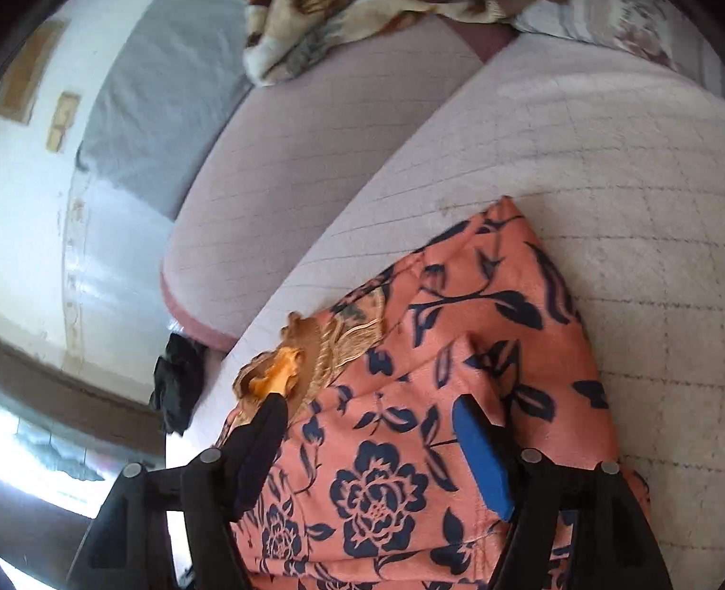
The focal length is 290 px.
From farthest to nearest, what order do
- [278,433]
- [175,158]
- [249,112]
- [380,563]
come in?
[175,158] > [249,112] > [380,563] > [278,433]

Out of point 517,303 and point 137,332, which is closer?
point 517,303

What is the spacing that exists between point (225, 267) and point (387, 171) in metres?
0.292

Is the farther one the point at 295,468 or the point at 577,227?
the point at 295,468

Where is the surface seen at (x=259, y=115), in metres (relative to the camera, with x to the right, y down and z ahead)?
(-0.142, -0.251, 0.331)

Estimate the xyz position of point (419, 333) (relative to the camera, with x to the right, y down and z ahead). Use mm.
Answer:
(33, 23, 169)

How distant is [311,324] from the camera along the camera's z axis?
268mm

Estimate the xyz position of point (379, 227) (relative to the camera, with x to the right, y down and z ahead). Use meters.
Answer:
(0.016, -0.065, 0.278)

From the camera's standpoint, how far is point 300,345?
0.885 feet

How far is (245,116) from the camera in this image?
1.128 feet

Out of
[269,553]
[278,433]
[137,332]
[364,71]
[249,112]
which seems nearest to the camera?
[278,433]

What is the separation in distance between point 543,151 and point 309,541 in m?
0.329

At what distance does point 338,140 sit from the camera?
0.335m

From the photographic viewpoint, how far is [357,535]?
0.137 meters

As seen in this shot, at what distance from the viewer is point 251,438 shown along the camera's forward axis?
0.078 m

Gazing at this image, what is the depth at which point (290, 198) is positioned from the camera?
37.8cm

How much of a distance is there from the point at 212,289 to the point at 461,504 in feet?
1.567

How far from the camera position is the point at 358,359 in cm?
20.5

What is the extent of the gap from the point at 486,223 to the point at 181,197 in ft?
1.806

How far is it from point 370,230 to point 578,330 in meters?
0.218

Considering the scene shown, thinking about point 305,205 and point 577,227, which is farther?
point 305,205

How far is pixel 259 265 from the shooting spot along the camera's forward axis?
437mm

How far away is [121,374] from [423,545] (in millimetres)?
1411
